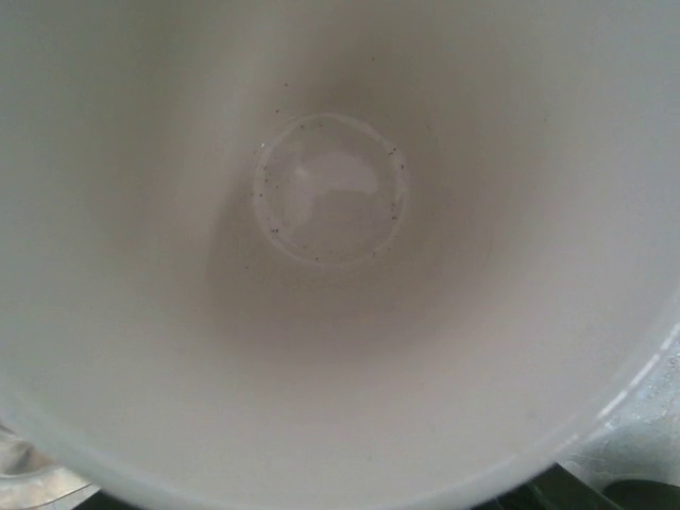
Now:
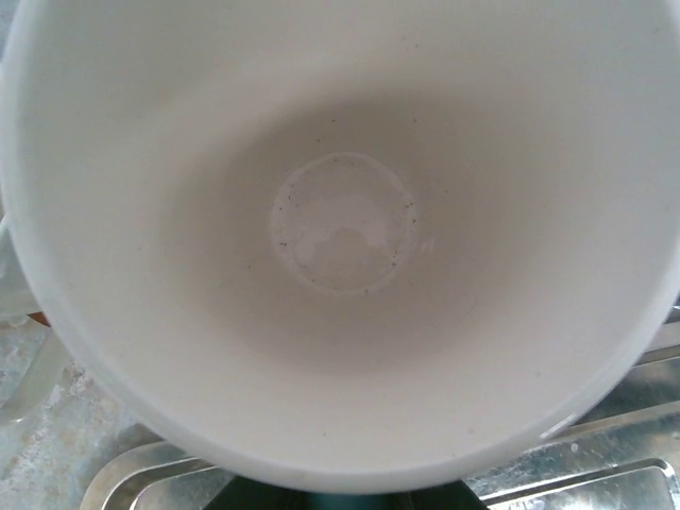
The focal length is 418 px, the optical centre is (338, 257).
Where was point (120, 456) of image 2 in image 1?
out of view
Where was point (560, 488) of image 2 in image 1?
out of view
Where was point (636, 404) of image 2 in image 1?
out of view
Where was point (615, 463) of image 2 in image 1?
out of view
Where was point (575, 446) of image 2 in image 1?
out of view
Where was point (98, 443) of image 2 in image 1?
out of view
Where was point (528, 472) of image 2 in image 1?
out of view
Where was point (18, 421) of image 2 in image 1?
out of view
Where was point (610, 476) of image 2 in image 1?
out of view
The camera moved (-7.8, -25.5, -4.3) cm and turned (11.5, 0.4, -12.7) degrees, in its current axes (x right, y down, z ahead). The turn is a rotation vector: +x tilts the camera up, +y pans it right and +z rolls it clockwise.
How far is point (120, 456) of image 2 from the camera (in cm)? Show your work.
In image 1: out of view, so can't triangulate
Depth by eye ≈ 19.6 cm
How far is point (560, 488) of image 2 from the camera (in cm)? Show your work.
In image 1: out of view, so can't triangulate
Depth by eye ≈ 20.4 cm
